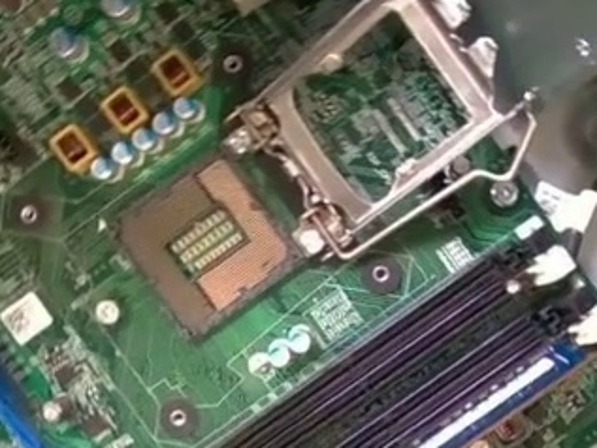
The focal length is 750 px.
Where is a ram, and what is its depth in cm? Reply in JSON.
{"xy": [435, 439], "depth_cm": 20.4}
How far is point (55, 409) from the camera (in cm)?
21.8
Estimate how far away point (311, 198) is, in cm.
21.2
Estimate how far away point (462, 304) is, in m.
0.22
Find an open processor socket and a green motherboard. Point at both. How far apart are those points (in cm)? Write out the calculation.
Open processor socket: at (208, 240), depth ≈ 22.1 cm
Green motherboard: at (19, 256), depth ≈ 22.2 cm
Offset across the image ≈ 5.7 cm
Depth offset = 22.2 − 22.1 = 0.1 cm
Distance = √(offset across the image² + depth offset²) = √(5.7² + 0.1²) = 5.7 cm
